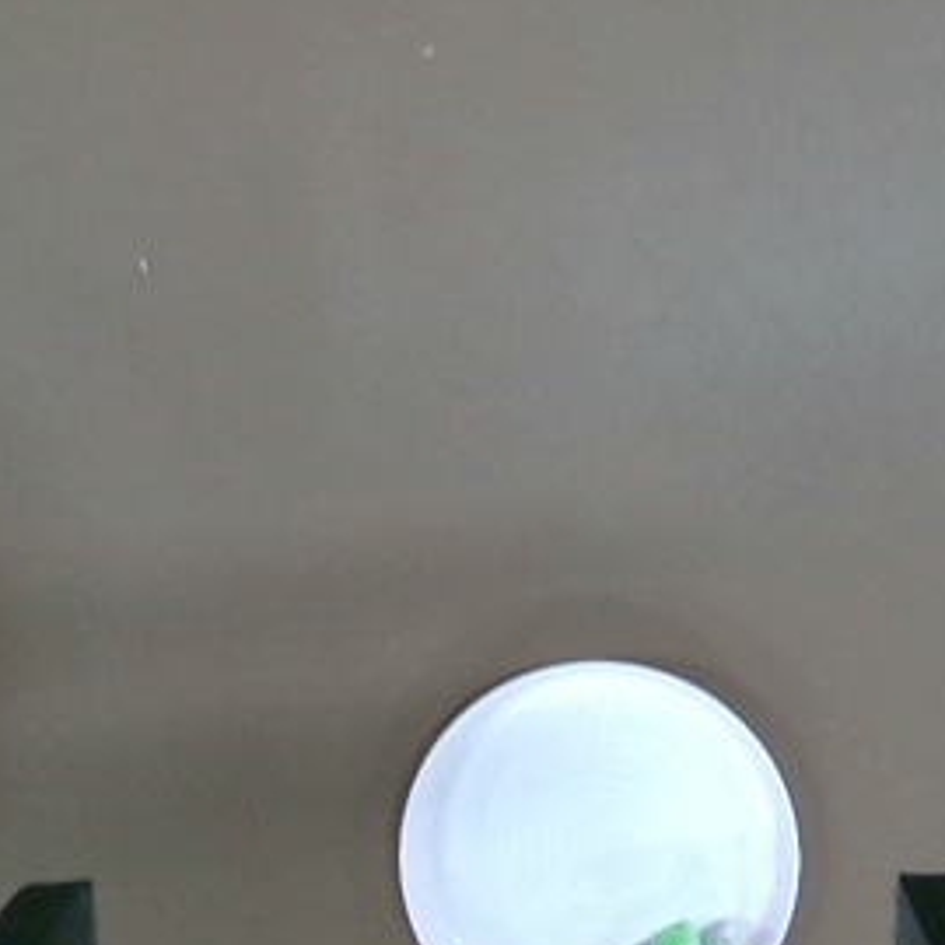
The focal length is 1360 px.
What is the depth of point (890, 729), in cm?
63.7
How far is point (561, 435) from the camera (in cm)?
63.8
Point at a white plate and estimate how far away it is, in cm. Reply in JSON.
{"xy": [596, 806], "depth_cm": 63.4}
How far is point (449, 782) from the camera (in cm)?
63.2
